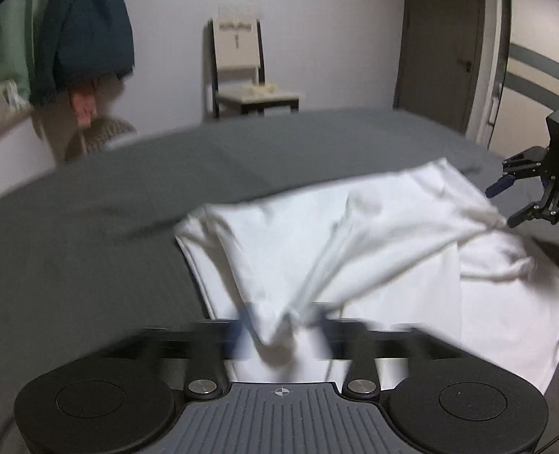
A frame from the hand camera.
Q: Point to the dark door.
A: (442, 53)
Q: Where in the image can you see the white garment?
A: (355, 246)
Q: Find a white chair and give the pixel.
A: (241, 63)
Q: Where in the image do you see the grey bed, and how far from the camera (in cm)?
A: (100, 228), 25 cm
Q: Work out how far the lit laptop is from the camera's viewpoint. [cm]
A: can't see any lit laptop
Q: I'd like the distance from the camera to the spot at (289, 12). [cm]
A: 155 cm
